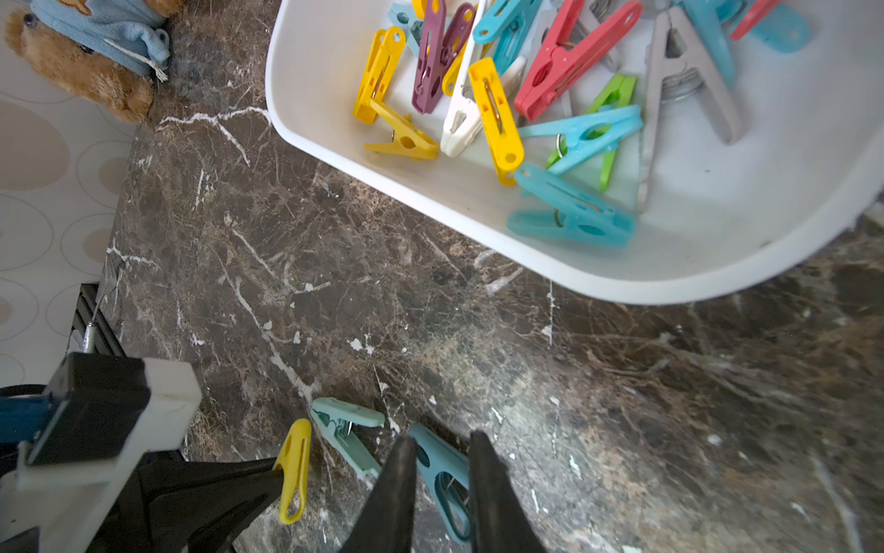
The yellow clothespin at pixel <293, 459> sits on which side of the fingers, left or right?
left
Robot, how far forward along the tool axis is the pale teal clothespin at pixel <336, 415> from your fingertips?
roughly 8.0 cm
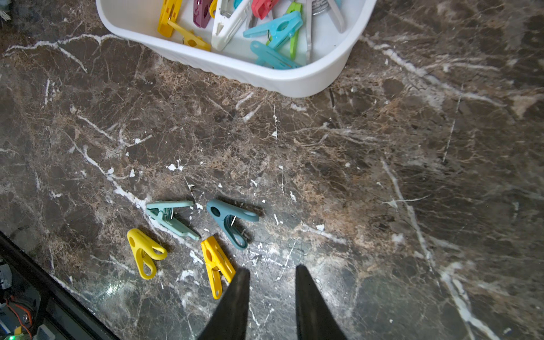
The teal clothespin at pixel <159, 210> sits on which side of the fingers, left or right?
left
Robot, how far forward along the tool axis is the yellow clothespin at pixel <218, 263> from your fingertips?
roughly 6.7 cm
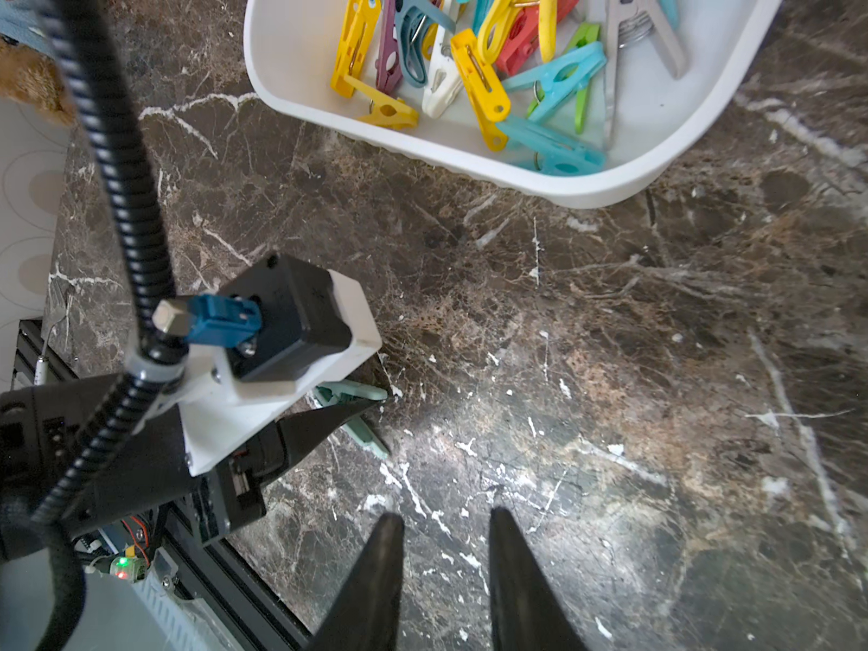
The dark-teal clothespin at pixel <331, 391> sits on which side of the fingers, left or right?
left
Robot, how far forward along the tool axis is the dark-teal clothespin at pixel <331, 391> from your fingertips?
roughly 14.0 cm
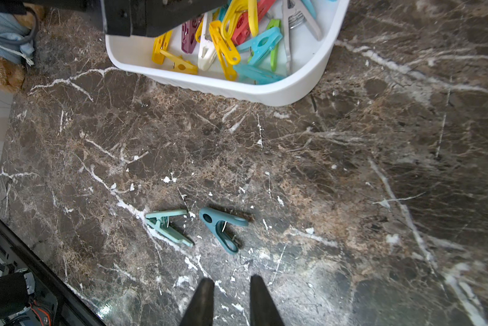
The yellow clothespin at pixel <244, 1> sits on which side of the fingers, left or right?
right
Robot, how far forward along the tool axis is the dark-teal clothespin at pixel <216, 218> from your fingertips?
roughly 10.9 cm
